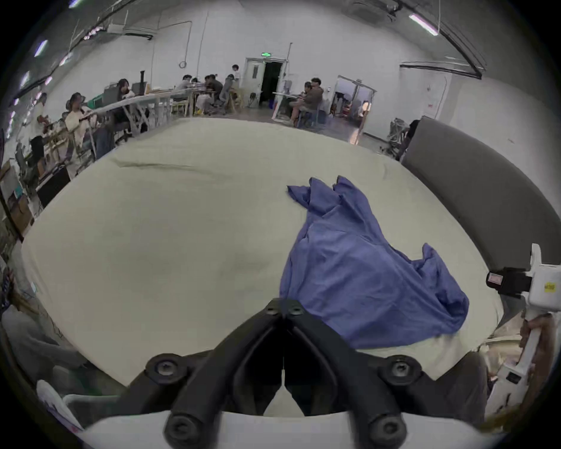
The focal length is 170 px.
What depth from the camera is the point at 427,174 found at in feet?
2.971

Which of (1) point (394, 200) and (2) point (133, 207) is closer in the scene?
(2) point (133, 207)

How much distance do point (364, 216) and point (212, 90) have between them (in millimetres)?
4748

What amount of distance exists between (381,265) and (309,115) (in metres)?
4.532

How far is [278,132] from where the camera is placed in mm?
953

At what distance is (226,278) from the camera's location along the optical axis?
244 millimetres

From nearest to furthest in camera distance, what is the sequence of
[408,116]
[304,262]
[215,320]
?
1. [215,320]
2. [304,262]
3. [408,116]

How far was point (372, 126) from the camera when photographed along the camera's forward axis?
226.84 inches

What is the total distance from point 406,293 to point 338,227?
0.672 ft

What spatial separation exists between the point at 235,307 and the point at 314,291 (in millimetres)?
121

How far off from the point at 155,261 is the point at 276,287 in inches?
8.25

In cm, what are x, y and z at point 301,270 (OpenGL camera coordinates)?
(3.5, -7.6, -27.1)

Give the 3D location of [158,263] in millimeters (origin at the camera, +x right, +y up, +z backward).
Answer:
(-205, -65, -233)

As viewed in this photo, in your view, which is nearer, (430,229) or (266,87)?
(430,229)

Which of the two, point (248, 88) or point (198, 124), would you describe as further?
point (248, 88)

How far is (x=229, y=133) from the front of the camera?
805 millimetres

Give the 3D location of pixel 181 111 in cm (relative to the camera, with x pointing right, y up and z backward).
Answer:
(-274.3, 311.2, -345.1)

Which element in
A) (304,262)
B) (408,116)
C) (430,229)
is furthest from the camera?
(408,116)

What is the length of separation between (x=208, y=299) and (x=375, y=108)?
808.8 centimetres

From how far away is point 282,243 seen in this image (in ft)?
1.032

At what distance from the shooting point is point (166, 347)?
14.8 cm

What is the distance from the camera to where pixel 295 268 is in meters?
0.274

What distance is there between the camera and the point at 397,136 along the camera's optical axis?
12.082ft
